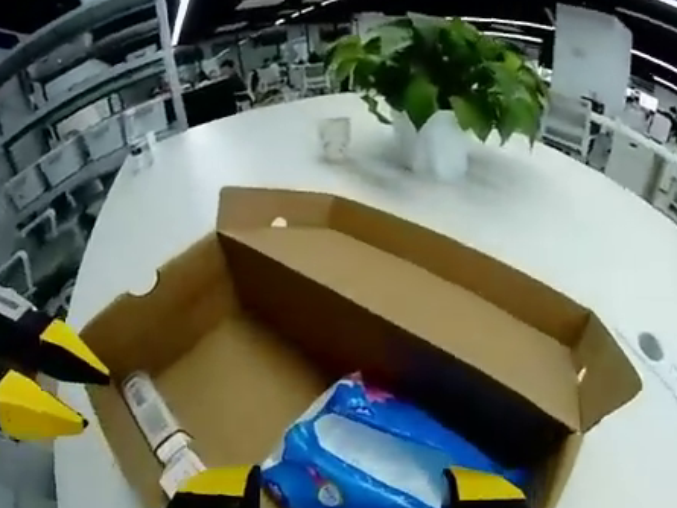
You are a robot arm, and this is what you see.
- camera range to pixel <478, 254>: 27.9 cm
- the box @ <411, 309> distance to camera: 19.1 cm
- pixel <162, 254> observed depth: 41.6 cm
